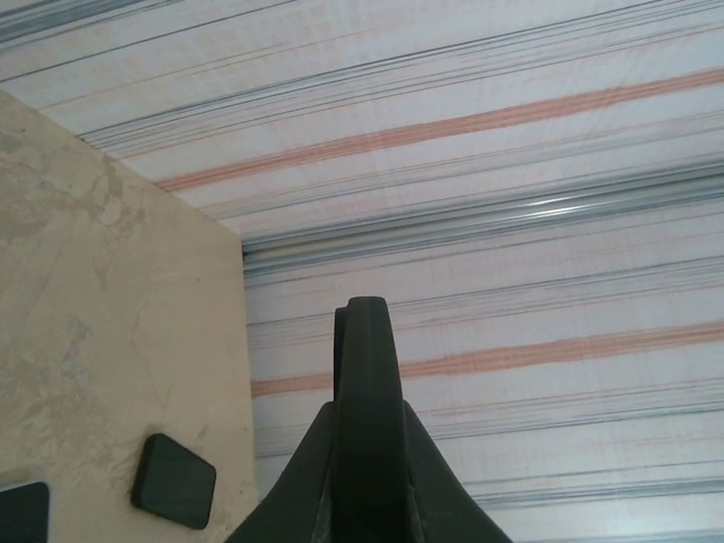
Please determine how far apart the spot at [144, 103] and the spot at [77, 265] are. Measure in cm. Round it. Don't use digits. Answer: Seventeen centimetres.
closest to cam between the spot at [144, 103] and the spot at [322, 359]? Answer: The spot at [144, 103].
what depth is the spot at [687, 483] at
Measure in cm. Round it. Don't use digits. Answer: Sixty-eight centimetres.
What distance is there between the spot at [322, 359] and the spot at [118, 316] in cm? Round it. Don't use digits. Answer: Forty-one centimetres.
